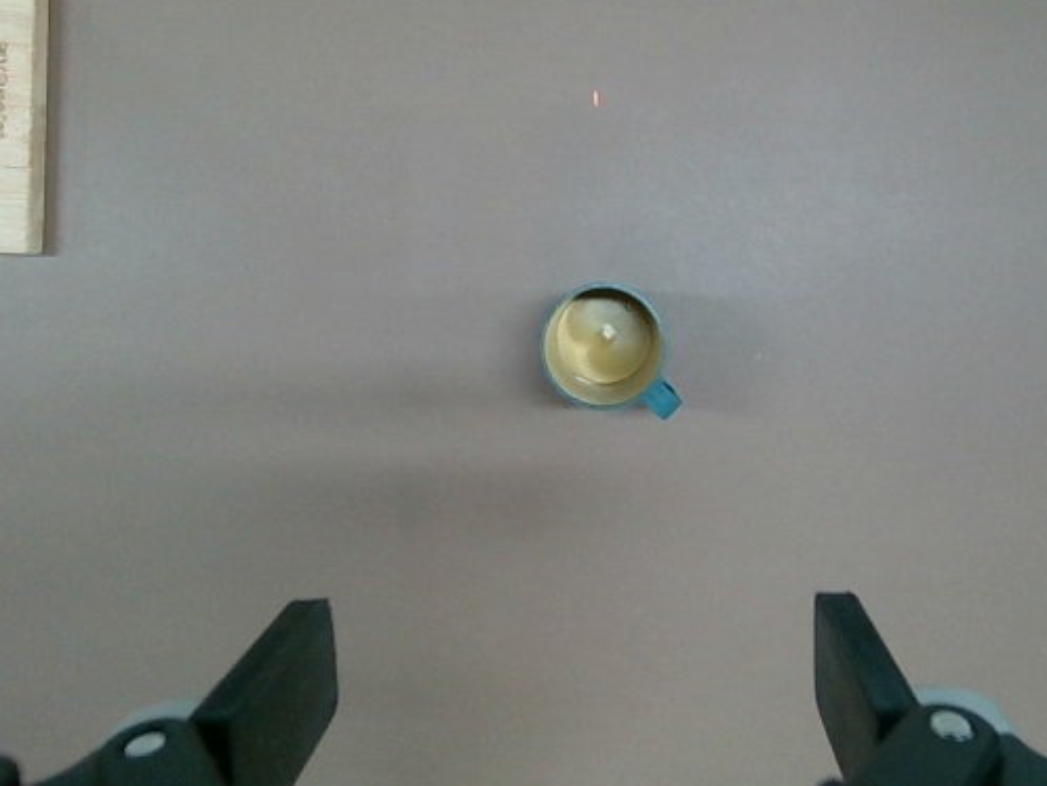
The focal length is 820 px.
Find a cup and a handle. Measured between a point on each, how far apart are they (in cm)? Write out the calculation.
Cup: pixel (603, 346), depth ~ 61.9 cm
Handle: pixel (658, 395), depth ~ 60.3 cm
Offset in the image plane ~ 5.4 cm
Depth offset = 61.9 - 60.3 = 1.6 cm
Total distance = sqrt(offset in the image plane**2 + depth offset**2) = sqrt(5.4**2 + 1.6**2) = 5.6 cm
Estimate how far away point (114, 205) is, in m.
0.614
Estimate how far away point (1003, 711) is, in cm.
63.4
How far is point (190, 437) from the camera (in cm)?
61.9
